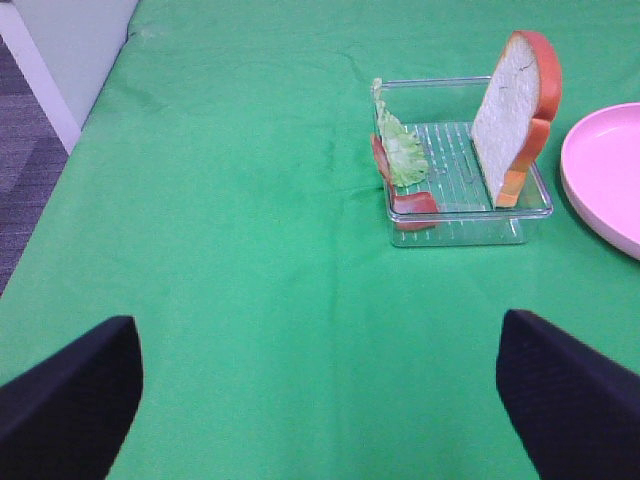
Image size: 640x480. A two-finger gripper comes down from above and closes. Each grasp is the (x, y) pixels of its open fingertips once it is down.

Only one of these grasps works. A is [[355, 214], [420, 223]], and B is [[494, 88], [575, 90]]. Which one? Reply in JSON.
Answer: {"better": "B", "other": "off_balance"}

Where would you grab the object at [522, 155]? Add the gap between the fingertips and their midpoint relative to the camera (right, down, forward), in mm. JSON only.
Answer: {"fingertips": [[367, 200], [403, 195]], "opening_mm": 34, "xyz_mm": [62, -18, 452]}

